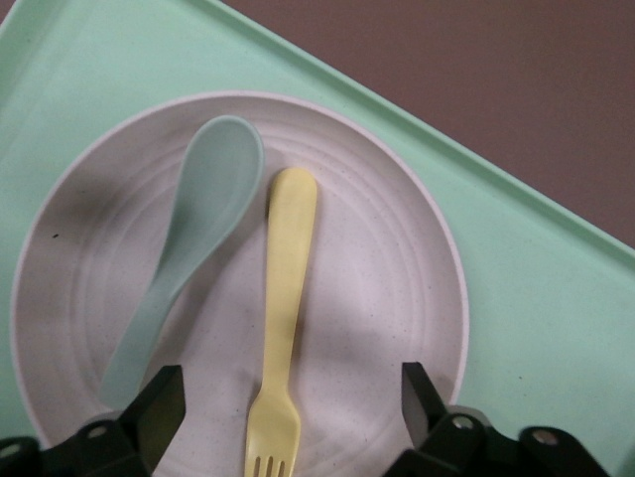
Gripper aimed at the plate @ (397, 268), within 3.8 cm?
no

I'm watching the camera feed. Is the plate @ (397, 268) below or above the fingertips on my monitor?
In the picture, the plate @ (397, 268) is above the fingertips.

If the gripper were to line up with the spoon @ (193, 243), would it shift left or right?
Confirmed: left.

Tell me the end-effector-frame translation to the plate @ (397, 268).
Shift 4.8 cm right, 4.3 cm up and 2.6 cm forward.

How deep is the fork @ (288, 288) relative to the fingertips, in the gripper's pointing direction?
2.2 cm from the fingertips.

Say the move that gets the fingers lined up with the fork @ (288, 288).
Translate 0.4 cm left and 3.5 cm up.

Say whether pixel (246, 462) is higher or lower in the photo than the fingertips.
Pixel (246, 462) is lower in the photo.

